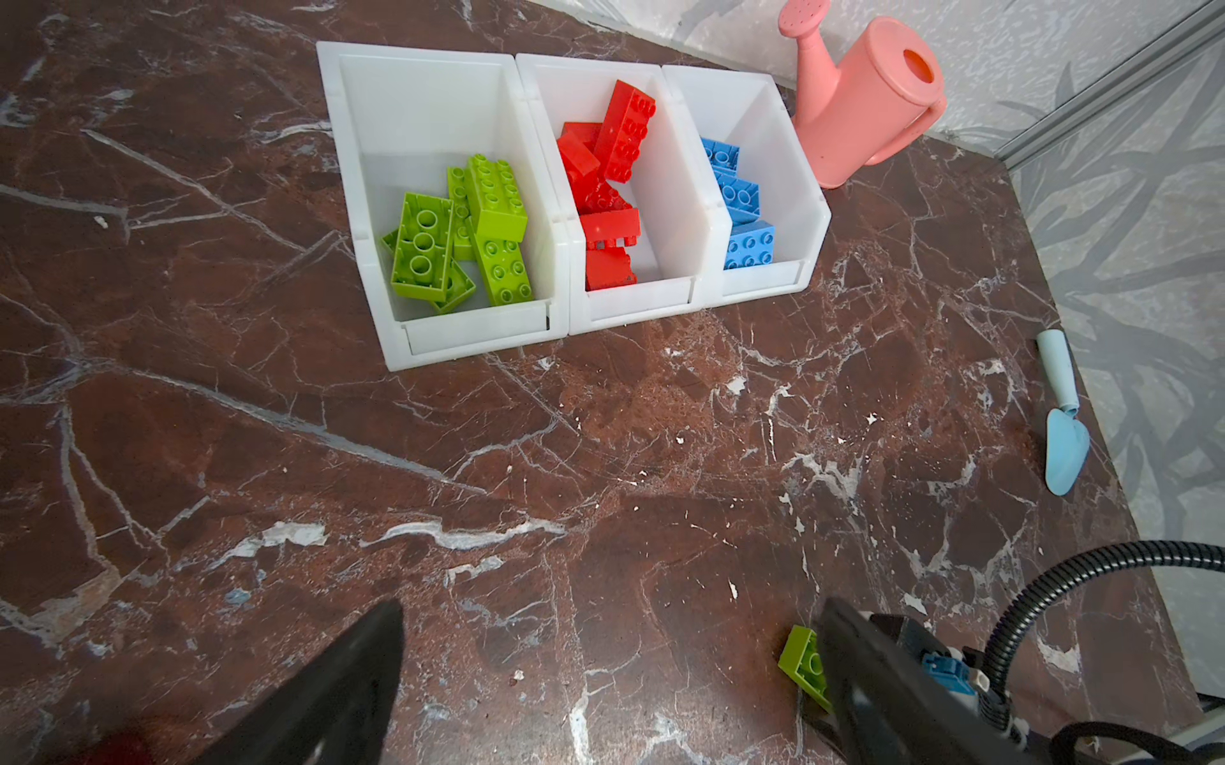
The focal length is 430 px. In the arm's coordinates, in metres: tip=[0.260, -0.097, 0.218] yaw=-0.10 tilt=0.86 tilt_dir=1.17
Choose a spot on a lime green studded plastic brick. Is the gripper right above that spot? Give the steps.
Lime green studded plastic brick: at (499, 216)
Going straight down, the gripper lands at: (499, 575)
Gap right in the picture ≈ -0.024 m
Gap up in the picture ≈ 0.209 m
Picture right, in the arm's axes = (cos(yaw), sin(yaw)) = (cos(-0.10), sin(-0.10)) = (0.995, -0.100)
Picture up, in the arm's axes = (-sin(yaw), cos(yaw)) = (0.100, 0.995)
Move = gap right × picture right + gap up × picture up = -0.024 × (0.995, -0.100) + 0.209 × (0.100, 0.995) = (-0.003, 0.210) m
Goal = tip + move = (0.260, -0.097) + (-0.003, 0.210) = (0.257, 0.113) m
Length of the move = √((-0.003)² + 0.210²) = 0.210 m
Lined up (within 0.02 m)? 0.210 ≥ 0.02, so no
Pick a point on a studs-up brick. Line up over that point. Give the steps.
Studs-up brick: at (631, 107)
Going straight down, the gripper lands at: (499, 575)
Gap right in the picture ≈ 0.065 m
Gap up in the picture ≈ 0.315 m
Picture right, in the arm's axes = (cos(yaw), sin(yaw)) = (cos(-0.10), sin(-0.10)) = (0.995, -0.100)
Picture up, in the arm's axes = (-sin(yaw), cos(yaw)) = (0.100, 0.995)
Move = gap right × picture right + gap up × picture up = 0.065 × (0.995, -0.100) + 0.315 × (0.100, 0.995) = (0.096, 0.307) m
Goal = tip + move = (0.260, -0.097) + (0.096, 0.307) = (0.356, 0.210) m
Length of the move = √(0.096² + 0.307²) = 0.322 m
Lined up already (within 0.02 m)? 0.322 ≥ 0.02, so no
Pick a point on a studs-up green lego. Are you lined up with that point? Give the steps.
Studs-up green lego: at (461, 243)
Going straight down, the gripper lands at: (499, 575)
Gap right in the picture ≈ -0.047 m
Gap up in the picture ≈ 0.209 m
Picture right, in the arm's axes = (cos(yaw), sin(yaw)) = (cos(-0.10), sin(-0.10)) = (0.995, -0.100)
Picture up, in the arm's axes = (-sin(yaw), cos(yaw)) = (0.100, 0.995)
Move = gap right × picture right + gap up × picture up = -0.047 × (0.995, -0.100) + 0.209 × (0.100, 0.995) = (-0.026, 0.213) m
Goal = tip + move = (0.260, -0.097) + (-0.026, 0.213) = (0.234, 0.116) m
Length of the move = √((-0.026)² + 0.213²) = 0.215 m
Lined up (within 0.02 m)? 0.215 ≥ 0.02, so no
